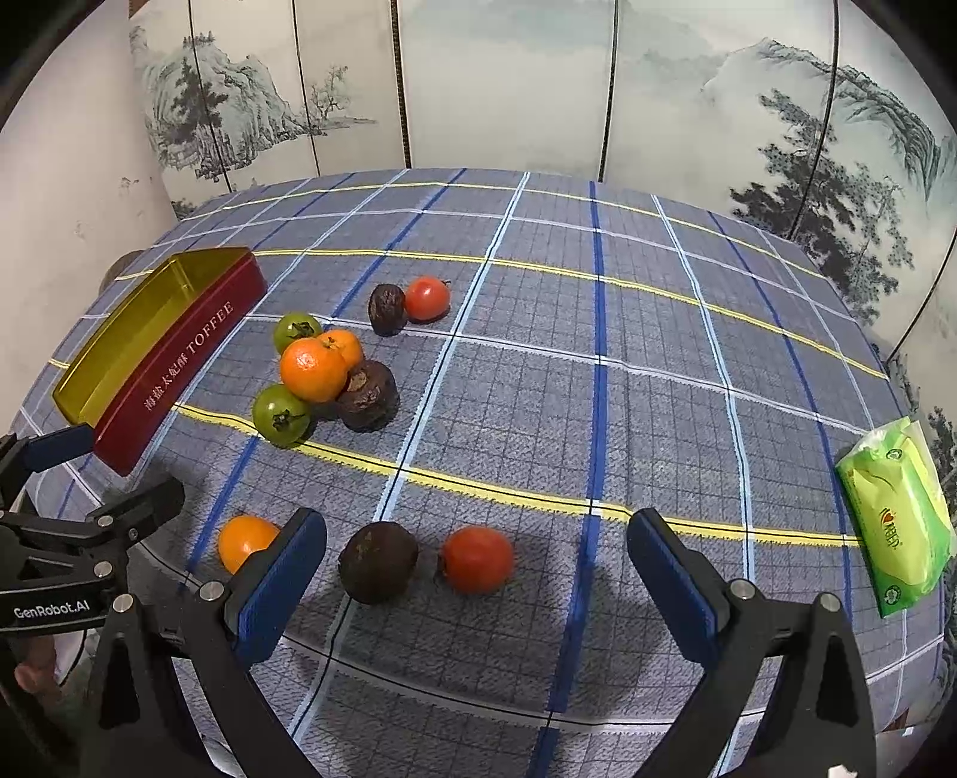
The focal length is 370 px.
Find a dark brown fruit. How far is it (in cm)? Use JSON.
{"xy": [378, 561], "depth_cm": 13.9}
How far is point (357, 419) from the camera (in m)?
0.197
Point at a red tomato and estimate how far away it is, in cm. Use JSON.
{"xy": [477, 558], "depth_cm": 14.2}
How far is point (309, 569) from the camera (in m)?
0.090
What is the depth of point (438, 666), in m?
0.133
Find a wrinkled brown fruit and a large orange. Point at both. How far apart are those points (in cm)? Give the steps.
Wrinkled brown fruit: pixel (368, 395), depth ≈ 19.1 cm
Large orange: pixel (313, 368), depth ≈ 17.9 cm
Difference in the image plane ≈ 3.1 cm
Depth difference = 19.1 - 17.9 = 1.2 cm
Straight-line distance = √(difference in the image plane² + depth difference²) = √(3.1² + 1.2²) = 3.3 cm
